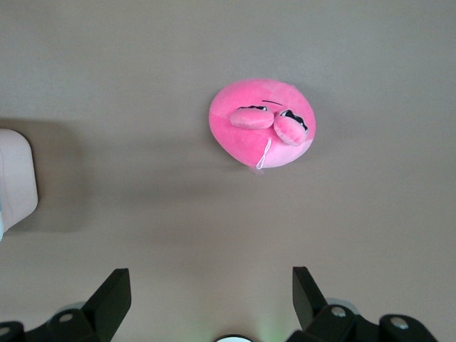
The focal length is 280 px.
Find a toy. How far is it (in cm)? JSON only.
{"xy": [259, 123], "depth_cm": 38.4}
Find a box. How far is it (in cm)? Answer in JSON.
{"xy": [16, 179], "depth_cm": 52.9}
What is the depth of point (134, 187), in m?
0.611
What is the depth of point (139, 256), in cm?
65.5
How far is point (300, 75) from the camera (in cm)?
54.1
